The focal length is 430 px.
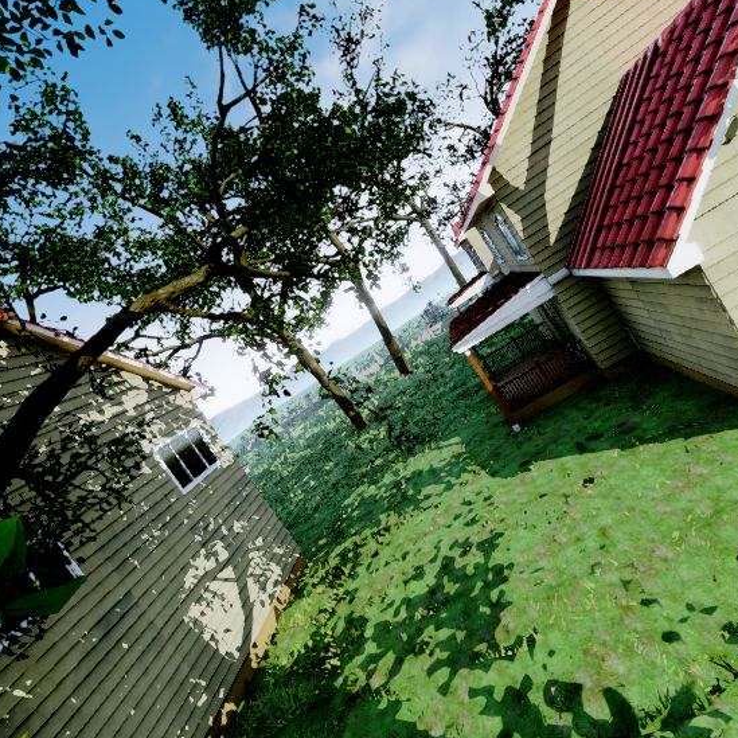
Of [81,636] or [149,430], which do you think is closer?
[81,636]

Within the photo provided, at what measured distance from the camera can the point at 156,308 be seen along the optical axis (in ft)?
14.9

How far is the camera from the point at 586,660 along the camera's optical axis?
18.2 ft

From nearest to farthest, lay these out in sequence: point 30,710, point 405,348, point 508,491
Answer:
point 30,710
point 508,491
point 405,348

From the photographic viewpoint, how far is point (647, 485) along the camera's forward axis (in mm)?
7516

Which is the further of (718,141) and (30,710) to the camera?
(30,710)

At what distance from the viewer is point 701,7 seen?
689 centimetres

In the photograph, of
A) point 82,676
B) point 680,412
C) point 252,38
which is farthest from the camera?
point 252,38

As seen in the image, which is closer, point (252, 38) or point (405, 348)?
point (252, 38)

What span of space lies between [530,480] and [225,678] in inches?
308

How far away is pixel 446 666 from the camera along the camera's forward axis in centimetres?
687

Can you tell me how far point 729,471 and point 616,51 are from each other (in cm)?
1002

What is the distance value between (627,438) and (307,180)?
8185 mm

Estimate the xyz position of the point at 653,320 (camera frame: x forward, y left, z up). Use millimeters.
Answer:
(9457, -6439, 1105)

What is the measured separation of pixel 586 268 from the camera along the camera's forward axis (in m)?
9.66

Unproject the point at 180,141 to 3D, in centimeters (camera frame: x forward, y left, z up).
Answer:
(2306, 1013, 1232)

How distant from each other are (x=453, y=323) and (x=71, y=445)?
12642 millimetres

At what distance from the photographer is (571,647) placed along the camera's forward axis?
19.1 ft

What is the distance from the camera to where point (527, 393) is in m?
12.9

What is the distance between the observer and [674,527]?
21.1ft

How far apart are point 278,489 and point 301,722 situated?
18010 millimetres

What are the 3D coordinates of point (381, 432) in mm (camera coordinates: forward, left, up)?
(21806, -655, -3134)

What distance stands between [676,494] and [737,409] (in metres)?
2.37
